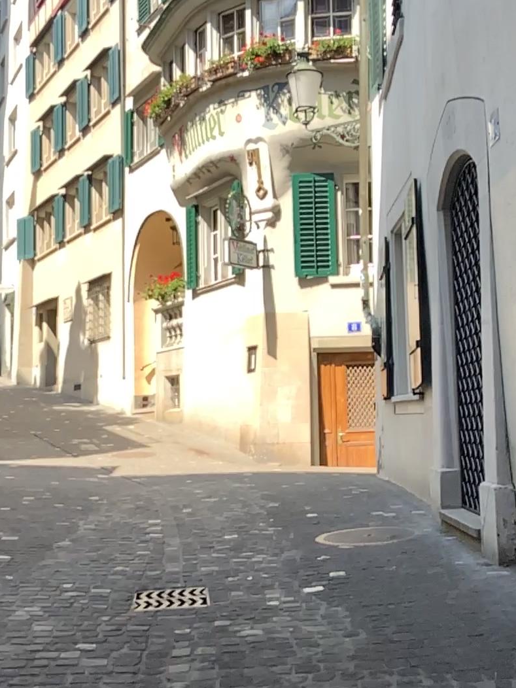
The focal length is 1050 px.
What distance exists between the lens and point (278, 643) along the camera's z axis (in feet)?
14.4

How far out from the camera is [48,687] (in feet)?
12.7

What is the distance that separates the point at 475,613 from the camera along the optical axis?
15.1 feet

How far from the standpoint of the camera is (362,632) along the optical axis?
14.6 feet

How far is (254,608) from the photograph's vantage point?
4.95 meters

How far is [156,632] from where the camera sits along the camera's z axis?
15.0 ft
